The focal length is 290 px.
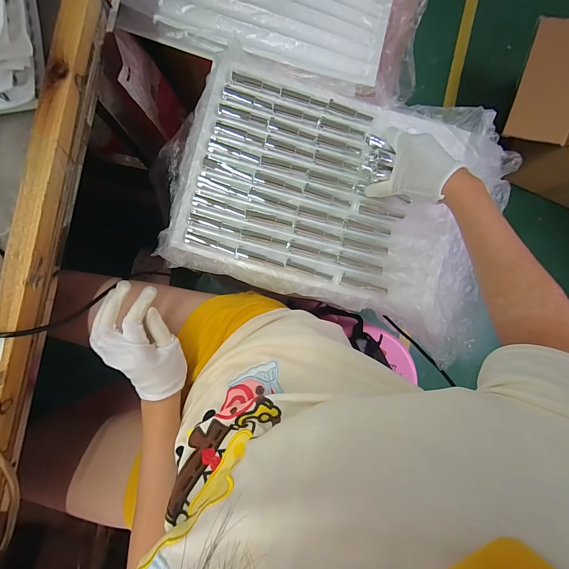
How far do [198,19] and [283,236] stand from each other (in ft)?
1.196

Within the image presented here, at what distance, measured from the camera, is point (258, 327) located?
0.417 meters

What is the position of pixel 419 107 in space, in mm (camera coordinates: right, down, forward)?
(231, -305, 491)

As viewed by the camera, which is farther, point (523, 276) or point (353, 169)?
point (353, 169)

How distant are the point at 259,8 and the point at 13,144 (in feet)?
1.360

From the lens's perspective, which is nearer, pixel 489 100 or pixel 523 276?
pixel 523 276

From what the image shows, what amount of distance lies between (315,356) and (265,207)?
0.238 m

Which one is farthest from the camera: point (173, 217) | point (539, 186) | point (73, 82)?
point (539, 186)

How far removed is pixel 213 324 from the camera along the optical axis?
1.402ft

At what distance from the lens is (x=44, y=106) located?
31.1 cm

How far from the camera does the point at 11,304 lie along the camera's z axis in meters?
0.309

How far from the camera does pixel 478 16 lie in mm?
1223

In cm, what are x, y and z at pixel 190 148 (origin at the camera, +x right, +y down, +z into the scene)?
(-14.2, -20.7, 43.3)

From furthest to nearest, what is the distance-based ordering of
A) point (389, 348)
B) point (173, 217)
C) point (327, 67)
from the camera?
point (389, 348) > point (327, 67) > point (173, 217)

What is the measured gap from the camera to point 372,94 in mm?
484

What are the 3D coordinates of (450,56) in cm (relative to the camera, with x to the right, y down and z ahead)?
(63.8, -87.6, 109.6)

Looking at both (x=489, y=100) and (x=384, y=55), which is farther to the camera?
(x=489, y=100)

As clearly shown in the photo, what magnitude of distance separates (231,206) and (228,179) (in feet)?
0.136

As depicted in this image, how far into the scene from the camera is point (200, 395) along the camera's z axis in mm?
378

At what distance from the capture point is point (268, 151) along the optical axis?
44.8 cm

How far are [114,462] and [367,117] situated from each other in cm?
71.8

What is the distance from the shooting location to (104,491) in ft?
1.540

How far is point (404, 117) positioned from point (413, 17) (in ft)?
0.785
